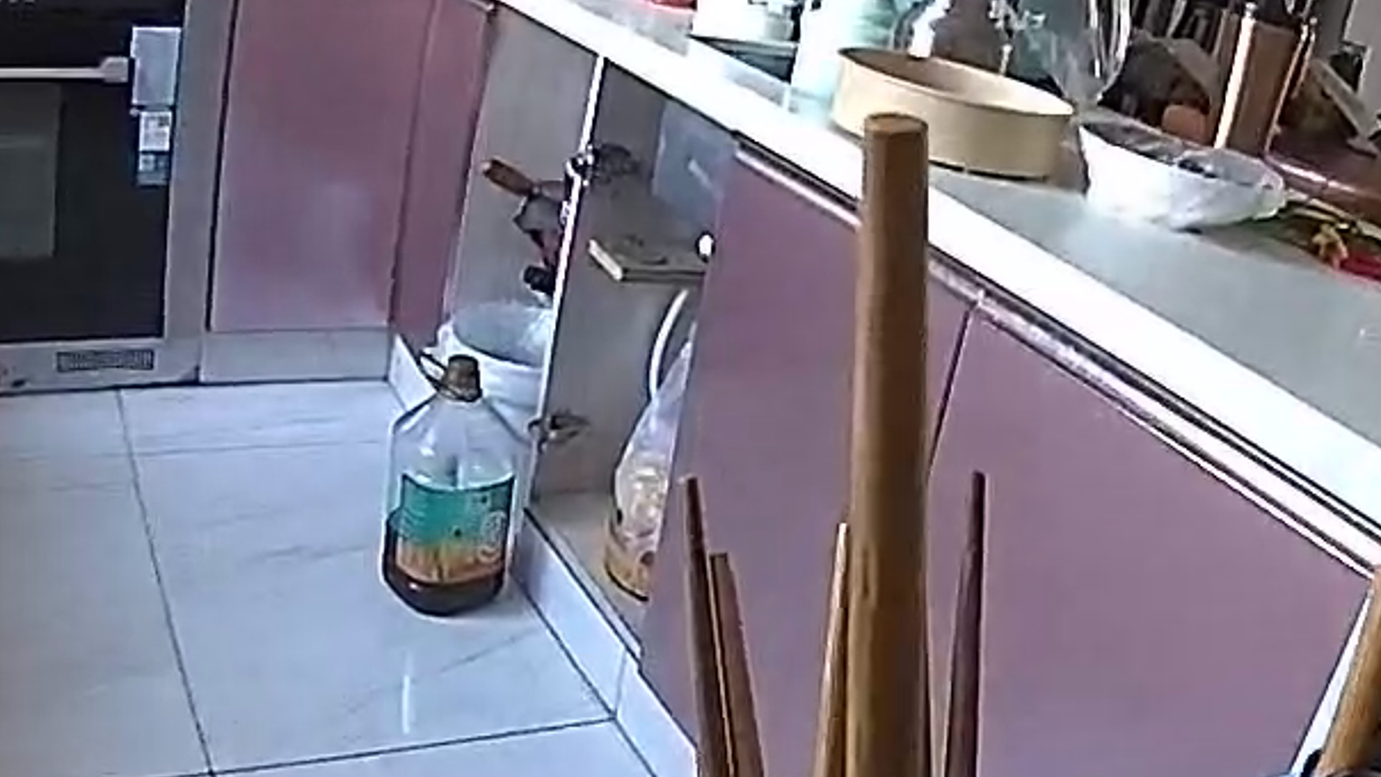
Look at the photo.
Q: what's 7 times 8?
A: 7 times 8 is 56.
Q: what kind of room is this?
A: a kitchen
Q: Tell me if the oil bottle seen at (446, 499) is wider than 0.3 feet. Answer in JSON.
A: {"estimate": true}
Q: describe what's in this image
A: A kitchen with pink cabinets, one of them open, a large plastic jug with dark liquid on the tiled floor, a cluttered countertop, and wooden sticks up close in front.
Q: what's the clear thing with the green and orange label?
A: a large plastic bottle
